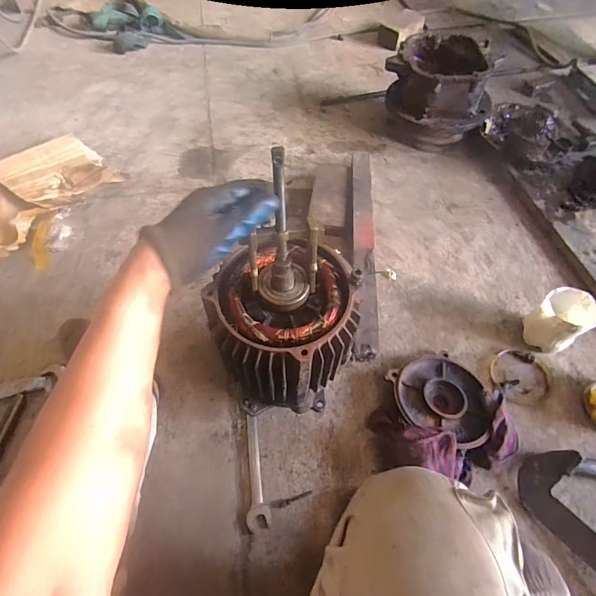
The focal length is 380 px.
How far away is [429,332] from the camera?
82.9cm

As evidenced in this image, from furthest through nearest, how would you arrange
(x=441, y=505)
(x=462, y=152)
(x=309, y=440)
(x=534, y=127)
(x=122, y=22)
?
(x=122, y=22), (x=462, y=152), (x=534, y=127), (x=309, y=440), (x=441, y=505)

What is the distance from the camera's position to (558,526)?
63.4 cm

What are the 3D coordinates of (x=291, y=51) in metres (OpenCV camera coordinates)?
(-0.023, -0.941, 1.444)

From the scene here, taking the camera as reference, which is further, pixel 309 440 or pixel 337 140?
pixel 337 140

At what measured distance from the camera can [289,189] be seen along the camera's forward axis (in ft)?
3.499

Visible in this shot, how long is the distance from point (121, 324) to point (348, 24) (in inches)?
70.16

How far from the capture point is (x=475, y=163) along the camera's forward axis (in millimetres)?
1137

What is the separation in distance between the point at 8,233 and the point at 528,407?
1.204 meters

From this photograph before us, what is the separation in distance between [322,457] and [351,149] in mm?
884

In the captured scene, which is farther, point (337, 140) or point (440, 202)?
point (337, 140)

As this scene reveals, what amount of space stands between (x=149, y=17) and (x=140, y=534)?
1731 millimetres

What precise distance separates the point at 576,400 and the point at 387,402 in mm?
395

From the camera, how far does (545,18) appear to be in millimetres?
1618

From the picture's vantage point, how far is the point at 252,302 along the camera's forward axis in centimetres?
53.8

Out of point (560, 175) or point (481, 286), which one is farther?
point (560, 175)

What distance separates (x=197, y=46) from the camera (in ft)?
4.787

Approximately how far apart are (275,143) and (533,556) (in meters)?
1.108

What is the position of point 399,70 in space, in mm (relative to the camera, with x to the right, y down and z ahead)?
(287, -644, 1069)

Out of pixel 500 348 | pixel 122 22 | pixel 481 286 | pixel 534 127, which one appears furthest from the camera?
pixel 122 22

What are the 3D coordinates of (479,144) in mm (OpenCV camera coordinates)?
(542, -457, 1128)

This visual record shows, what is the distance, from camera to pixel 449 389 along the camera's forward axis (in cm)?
70.9

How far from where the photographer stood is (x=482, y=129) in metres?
1.107
